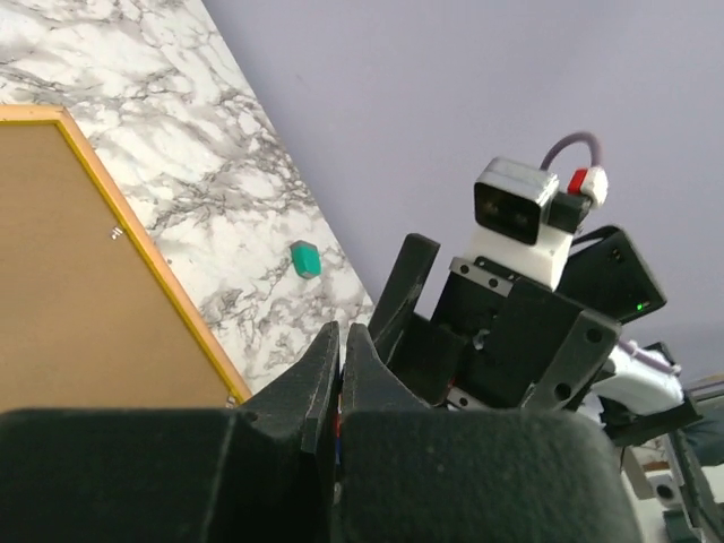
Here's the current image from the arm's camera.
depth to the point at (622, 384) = 17.6 inches
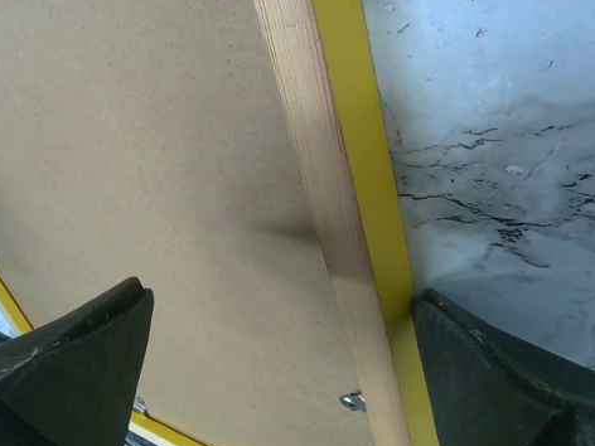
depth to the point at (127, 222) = 8.3 inches
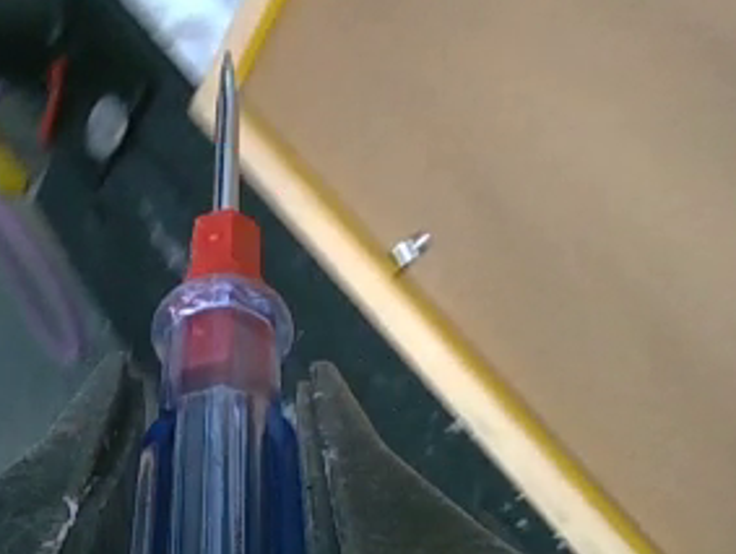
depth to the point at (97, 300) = 20.0 inches
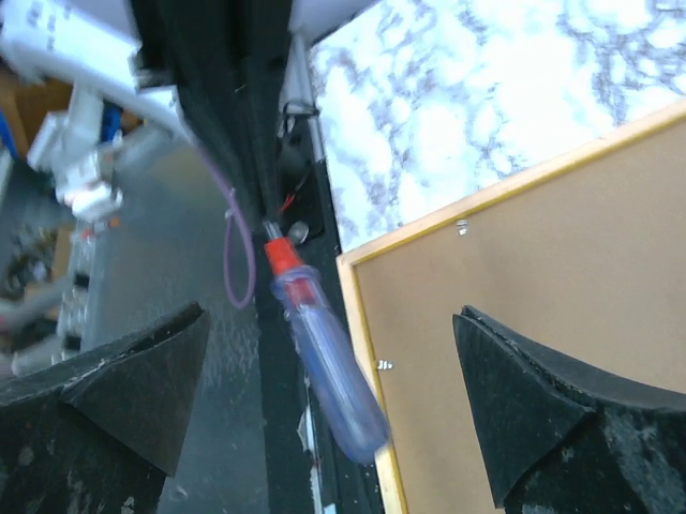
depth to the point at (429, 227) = 16.3 inches
